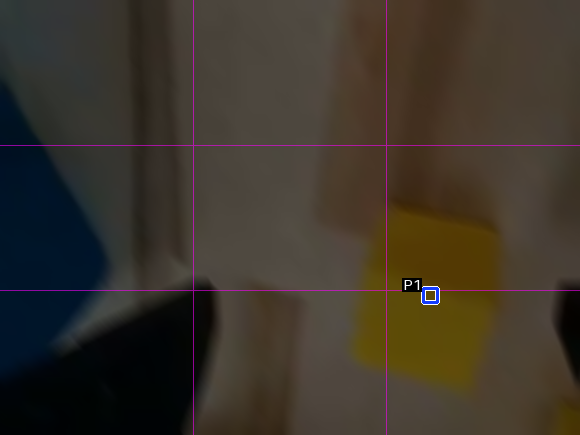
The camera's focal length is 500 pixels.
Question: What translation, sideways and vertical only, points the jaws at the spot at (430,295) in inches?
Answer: right 0.3 / up 0.1

